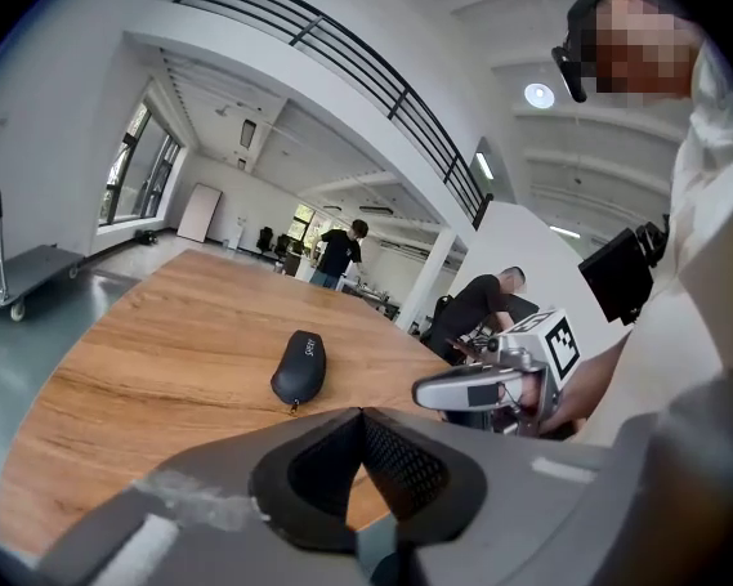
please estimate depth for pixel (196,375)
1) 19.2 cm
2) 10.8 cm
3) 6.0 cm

1

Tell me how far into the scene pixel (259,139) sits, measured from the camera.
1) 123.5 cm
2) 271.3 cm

2

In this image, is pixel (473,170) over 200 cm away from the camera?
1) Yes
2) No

1

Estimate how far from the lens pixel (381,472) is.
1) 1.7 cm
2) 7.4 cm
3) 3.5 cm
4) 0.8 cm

2

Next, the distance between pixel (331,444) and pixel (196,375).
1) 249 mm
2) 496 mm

1

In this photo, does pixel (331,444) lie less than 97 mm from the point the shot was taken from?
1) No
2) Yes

2

